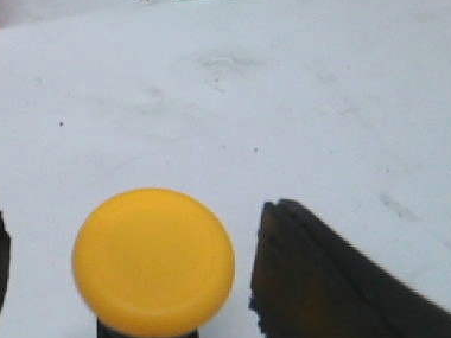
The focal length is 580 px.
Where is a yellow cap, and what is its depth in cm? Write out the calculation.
Location: (154, 254)
Opposite edges: (74, 263), (234, 263)
Size in the image = 234 − 74 = 160 px
Physical size ≈ 3.5 cm
Distance = focal length × physical size / size in the image = 580 × 3.5 / 160 = 12.7 cm
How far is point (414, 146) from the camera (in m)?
0.258
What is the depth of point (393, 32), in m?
0.318
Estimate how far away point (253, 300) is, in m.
0.115
